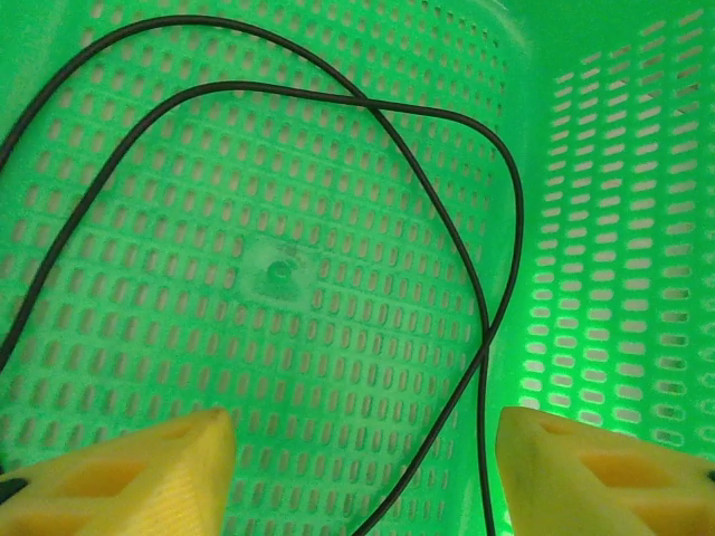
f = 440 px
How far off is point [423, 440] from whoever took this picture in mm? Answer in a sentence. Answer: The distance from the camera to point [423, 440] comes out to 171mm.
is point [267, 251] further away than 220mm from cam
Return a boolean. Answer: false
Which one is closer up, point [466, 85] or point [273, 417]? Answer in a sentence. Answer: Between point [273, 417] and point [466, 85], the nearer to the camera turns out to be point [273, 417].
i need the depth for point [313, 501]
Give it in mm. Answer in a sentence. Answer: Relative to the camera, point [313, 501] sits at a depth of 156mm.
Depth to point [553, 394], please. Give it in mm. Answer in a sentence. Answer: Seen from the camera, point [553, 394] lies at a depth of 162mm.
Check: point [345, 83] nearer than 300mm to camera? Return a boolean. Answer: true
